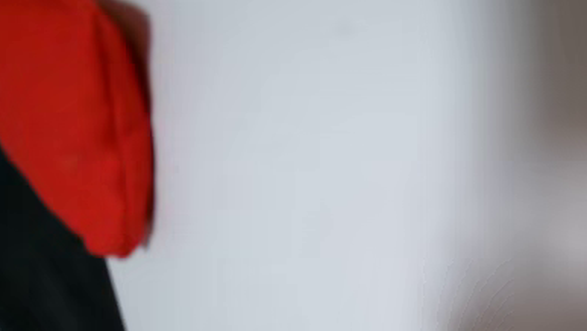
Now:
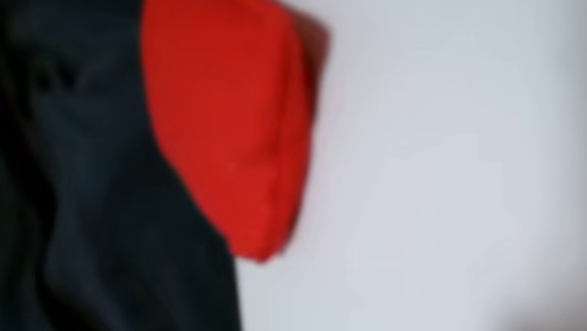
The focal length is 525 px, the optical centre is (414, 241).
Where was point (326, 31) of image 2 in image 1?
[147, 15]
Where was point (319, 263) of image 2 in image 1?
[181, 250]
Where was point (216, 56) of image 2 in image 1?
[38, 50]
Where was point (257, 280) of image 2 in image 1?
[126, 275]
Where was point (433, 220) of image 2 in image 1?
[275, 193]
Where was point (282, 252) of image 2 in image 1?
[146, 245]
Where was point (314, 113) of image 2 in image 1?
[150, 99]
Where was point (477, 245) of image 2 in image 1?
[317, 211]
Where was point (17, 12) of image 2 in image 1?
out of view
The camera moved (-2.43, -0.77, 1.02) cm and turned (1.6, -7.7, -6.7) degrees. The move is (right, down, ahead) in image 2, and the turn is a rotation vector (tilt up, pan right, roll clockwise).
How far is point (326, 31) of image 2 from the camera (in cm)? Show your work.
Same point in image 1: (147, 15)
Lens distortion: small
Without the rotation = (147, 15) rotated by (-1.6, 7.7, 6.7) degrees = (258, 20)
Shift in x = 258 − 326 = -68 px
Pixels from centre = 258 − 414 = -156 px
Depth = (focal length × move right − pixels from centre × move ahead) ÷ shift = (525 × (-2.43) − (-156) × 1.02) ÷ (-68) = (-1275.75 − (-159.12)) ÷ (-68) = -1116.63 ÷ (-68) = 16.4 cm
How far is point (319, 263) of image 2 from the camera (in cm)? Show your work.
Same point in image 1: (181, 250)
Lens distortion: small
Without the rotation = (181, 250) rotated by (-1.6, 7.7, 6.7) degrees = (261, 242)
Shift in x = 261 − 319 = -58 px
Pixels from centre = 261 − 414 = -153 px
Depth = (focal length × move right − pixels from centre × move ahead) ÷ shift = (525 × (-2.43) − (-153) × 1.02) ÷ (-58) = (-1275.75 − (-156.06)) ÷ (-58) = -1119.69 ÷ (-58) = 19.3 cm
